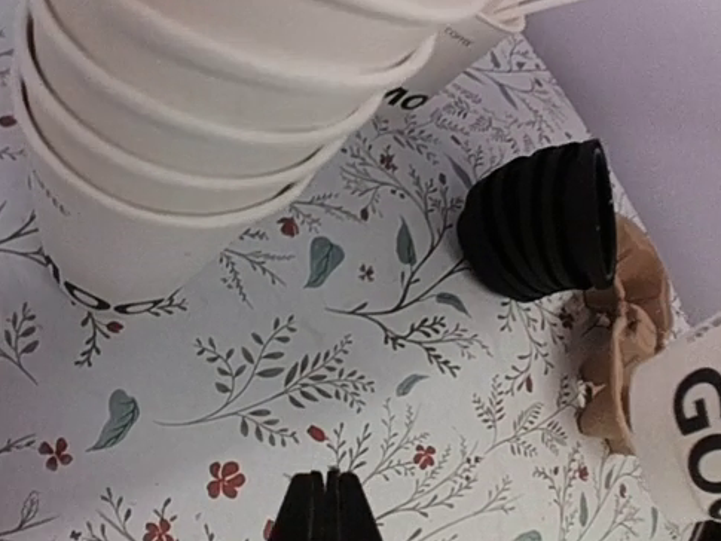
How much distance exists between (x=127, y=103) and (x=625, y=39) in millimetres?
652

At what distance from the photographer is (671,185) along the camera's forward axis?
21.52 inches

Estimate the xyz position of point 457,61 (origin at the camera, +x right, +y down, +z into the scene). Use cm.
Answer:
(6.1, -12.7, 28.9)

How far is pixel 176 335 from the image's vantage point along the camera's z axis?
204 mm

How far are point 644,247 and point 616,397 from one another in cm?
18.5

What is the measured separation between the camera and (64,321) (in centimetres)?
17.8

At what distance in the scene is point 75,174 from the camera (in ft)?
0.311

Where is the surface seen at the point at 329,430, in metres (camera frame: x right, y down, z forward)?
(-0.014, 0.073, 0.225)

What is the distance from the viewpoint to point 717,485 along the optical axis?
0.345 ft

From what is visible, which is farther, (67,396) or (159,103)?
(67,396)

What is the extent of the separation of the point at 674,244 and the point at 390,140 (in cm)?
44.6

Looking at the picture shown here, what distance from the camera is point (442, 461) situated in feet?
0.827

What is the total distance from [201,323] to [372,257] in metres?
0.107

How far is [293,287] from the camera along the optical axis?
246mm

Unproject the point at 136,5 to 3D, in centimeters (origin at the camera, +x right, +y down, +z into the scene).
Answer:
(-2.9, -3.5, 5.6)

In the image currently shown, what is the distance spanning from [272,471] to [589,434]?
0.230 m

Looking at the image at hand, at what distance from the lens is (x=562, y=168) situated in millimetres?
270

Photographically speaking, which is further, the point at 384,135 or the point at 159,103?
the point at 384,135

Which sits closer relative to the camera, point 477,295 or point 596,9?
point 477,295

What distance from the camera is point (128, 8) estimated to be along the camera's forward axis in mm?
56

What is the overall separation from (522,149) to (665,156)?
25.7 cm

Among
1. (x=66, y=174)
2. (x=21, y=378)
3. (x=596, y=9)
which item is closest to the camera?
(x=66, y=174)

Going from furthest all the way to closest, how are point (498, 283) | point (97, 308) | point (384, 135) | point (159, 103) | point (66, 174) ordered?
point (384, 135)
point (498, 283)
point (97, 308)
point (66, 174)
point (159, 103)
